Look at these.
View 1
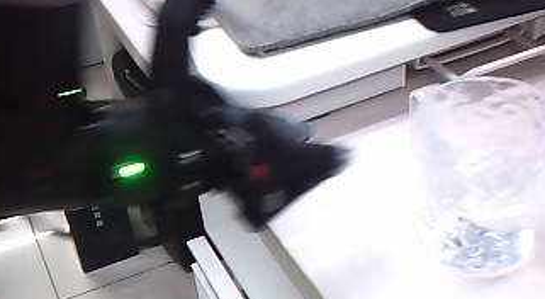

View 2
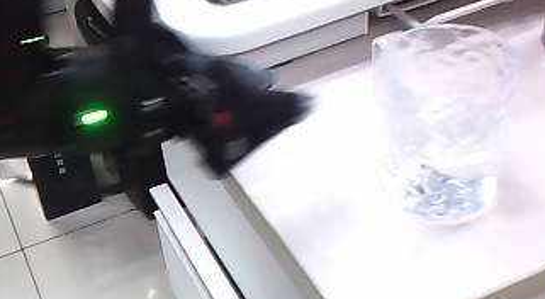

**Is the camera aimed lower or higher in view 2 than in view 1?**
Lower

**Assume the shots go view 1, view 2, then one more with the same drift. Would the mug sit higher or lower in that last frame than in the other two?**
Higher

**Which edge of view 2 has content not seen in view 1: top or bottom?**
Bottom

